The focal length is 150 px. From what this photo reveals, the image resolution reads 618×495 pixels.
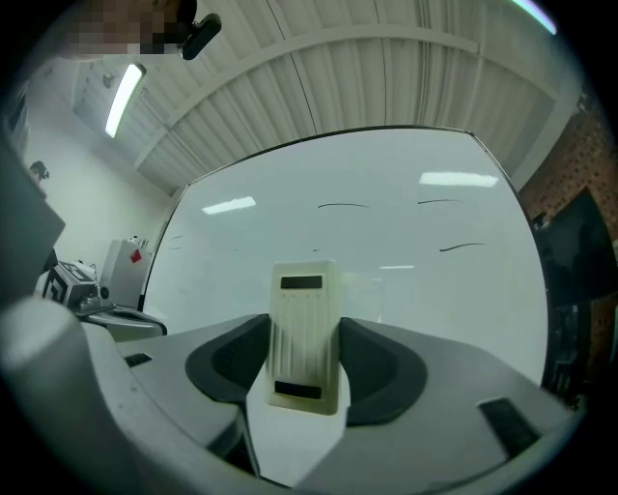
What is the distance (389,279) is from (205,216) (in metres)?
0.502

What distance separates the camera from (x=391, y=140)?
28.3cm

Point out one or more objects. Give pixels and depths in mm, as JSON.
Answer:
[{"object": "cream eraser", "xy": [303, 334], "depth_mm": 85}]

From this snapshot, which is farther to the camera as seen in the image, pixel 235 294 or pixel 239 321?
pixel 235 294

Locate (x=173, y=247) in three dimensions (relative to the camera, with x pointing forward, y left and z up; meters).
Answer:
(0.401, 0.475, -0.002)

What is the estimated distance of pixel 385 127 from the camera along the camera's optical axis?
1.016ft

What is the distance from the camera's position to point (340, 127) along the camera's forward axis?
3.876ft

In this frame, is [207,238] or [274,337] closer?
[274,337]

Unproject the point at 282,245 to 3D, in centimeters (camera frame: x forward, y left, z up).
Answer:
(26.3, 4.9, 0.2)

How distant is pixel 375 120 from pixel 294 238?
1550 mm

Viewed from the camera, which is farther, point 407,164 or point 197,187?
point 197,187

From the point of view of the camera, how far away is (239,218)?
329 mm

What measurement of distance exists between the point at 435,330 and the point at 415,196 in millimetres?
213

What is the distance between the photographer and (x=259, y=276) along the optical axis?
253mm

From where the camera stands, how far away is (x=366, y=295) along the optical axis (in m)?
0.189

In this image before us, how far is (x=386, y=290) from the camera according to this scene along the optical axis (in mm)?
182

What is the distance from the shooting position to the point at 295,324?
0.291 feet

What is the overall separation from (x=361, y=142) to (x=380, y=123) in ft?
4.281
